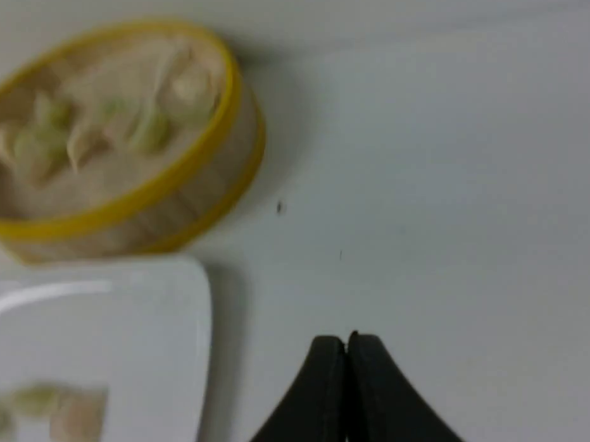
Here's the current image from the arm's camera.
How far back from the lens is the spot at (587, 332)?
approximately 0.324 m
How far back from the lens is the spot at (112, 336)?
approximately 0.400 m
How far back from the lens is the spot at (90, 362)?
approximately 0.395 m
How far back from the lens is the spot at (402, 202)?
approximately 0.401 m
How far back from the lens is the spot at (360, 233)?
approximately 0.397 m
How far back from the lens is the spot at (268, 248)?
approximately 0.410 m
